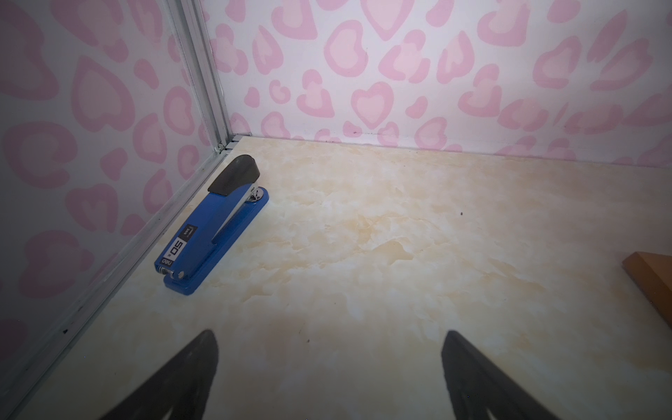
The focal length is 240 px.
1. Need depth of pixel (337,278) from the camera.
About 23.4 cm.
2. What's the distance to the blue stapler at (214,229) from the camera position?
Approximately 23.9 cm.
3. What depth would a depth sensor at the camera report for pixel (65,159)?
Approximately 24.2 cm.
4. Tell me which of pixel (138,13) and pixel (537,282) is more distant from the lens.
I think pixel (138,13).
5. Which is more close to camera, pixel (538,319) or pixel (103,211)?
I'd say pixel (538,319).
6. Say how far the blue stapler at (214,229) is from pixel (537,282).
Approximately 32.6 cm.
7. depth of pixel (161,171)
Approximately 36.1 cm.
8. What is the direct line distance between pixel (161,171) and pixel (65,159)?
That's roughly 12.0 cm.
